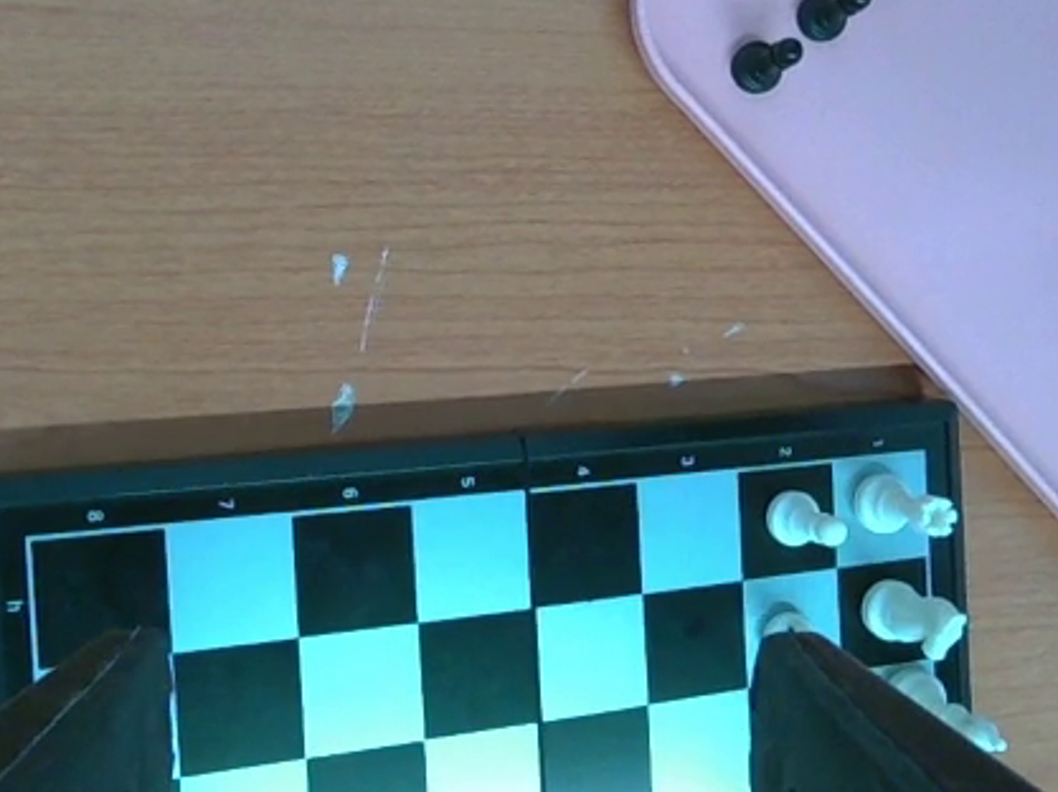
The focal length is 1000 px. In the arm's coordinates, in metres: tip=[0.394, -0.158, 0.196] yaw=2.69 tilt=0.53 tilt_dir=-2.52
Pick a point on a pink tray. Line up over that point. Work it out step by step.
Pink tray: at (1028, 229)
Where the gripper would land: (290, 484)
Offset right in the image: about 0.245 m
Offset up in the image: about 0.075 m
Image right, in the arm's axes = (cos(yaw), sin(yaw)) = (cos(2.69), sin(2.69)) = (-0.900, 0.436)
Image up, in the arm's axes = (-sin(yaw), cos(yaw)) = (-0.436, -0.900)
Move = offset right * image right + offset up * image up = 0.245 * (-0.900, 0.436) + 0.075 * (-0.436, -0.900) = (-0.253, 0.039) m
New position = tip + move = (0.394, -0.158) + (-0.253, 0.039) = (0.141, -0.119) m
Length of the move = sqrt((-0.253)^2 + 0.039^2) = 0.256 m
Lined up already (within 0.02 m)? 0.256 >= 0.02, so no
